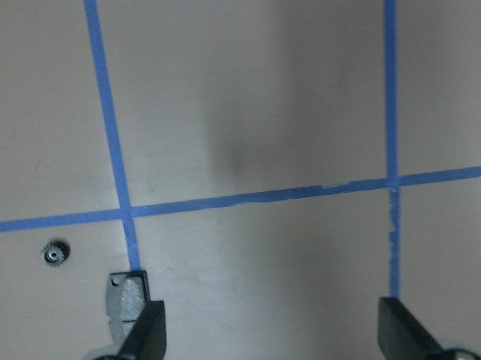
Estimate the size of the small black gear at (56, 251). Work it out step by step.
Actual size ~ 2.4 cm
Endpoints: (46, 262), (65, 243)
Size in the image = sqrt((65 - 46)**2 + (262 - 243)**2) = 27 px
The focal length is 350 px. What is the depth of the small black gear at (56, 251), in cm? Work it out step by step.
Distance = focal length * actual size / size in the image = 350 * 2.4 / 27 = 31.1 cm
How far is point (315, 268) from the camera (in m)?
0.327
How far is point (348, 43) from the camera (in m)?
0.292
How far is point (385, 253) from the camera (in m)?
0.327
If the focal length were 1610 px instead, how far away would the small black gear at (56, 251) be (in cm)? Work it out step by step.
Distance = focal length * actual size / size in the image = 1610 * 2.4 / 27 = 143.1 cm
